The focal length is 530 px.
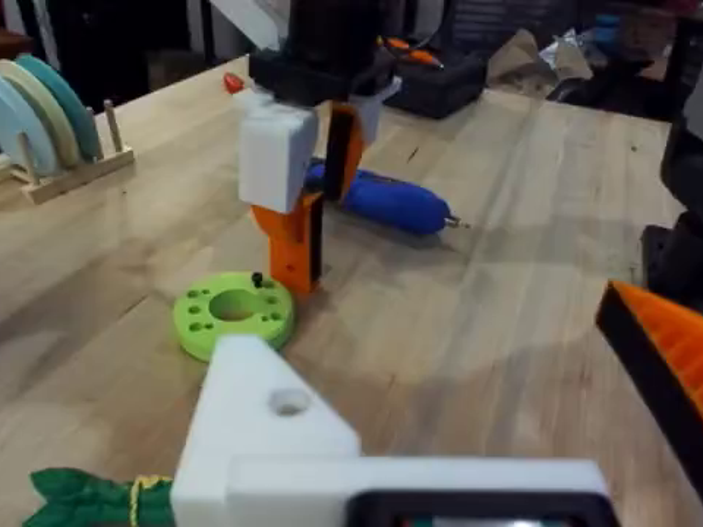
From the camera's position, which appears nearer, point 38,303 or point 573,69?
point 38,303

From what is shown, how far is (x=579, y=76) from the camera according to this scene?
1.36 meters

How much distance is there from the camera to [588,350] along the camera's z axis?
411mm

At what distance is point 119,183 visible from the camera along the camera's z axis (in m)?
0.58

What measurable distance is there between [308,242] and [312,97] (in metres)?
0.14

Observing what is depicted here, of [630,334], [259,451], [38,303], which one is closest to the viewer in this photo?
[259,451]

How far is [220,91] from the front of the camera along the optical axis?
84.8 cm

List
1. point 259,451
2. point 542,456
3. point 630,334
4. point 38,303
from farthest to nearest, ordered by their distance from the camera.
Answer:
point 38,303, point 542,456, point 630,334, point 259,451

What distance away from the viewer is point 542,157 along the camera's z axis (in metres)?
0.71

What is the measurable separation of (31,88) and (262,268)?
0.945 feet

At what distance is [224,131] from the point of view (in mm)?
718

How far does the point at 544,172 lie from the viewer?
0.67 meters

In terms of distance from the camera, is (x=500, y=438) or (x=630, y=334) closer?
(x=630, y=334)

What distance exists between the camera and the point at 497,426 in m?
0.35

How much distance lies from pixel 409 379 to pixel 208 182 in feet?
1.13

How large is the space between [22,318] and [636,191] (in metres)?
0.65

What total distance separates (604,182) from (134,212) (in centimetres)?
54.7

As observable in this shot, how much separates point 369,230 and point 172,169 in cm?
25.3

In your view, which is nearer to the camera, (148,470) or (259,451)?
(259,451)

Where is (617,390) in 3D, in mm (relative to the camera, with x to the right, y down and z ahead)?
(191, 91, 380)

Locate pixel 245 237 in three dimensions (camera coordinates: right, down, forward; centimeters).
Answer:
(-10.1, -2.4, 51.1)

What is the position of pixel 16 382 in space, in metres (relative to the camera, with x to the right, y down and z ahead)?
(-0.222, 0.079, 0.355)

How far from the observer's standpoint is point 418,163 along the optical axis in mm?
670
